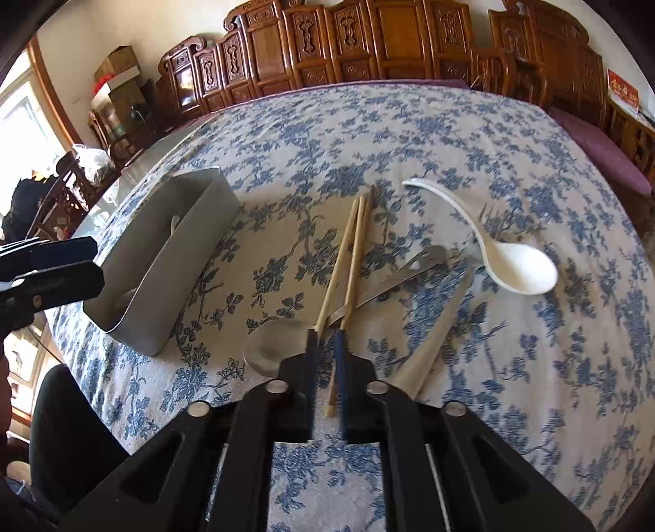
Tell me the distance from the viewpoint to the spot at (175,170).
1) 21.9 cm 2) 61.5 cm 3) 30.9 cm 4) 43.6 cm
4
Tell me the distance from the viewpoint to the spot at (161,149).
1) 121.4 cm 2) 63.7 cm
2
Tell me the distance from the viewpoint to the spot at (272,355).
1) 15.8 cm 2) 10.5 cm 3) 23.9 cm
1
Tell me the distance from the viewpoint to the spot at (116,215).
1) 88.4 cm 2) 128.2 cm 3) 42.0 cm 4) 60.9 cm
3
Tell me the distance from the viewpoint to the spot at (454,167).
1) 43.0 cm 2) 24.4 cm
2
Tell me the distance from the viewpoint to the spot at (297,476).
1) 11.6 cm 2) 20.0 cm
1
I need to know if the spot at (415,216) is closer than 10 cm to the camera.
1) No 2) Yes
1
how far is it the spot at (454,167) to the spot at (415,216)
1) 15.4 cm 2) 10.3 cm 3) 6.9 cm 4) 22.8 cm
2
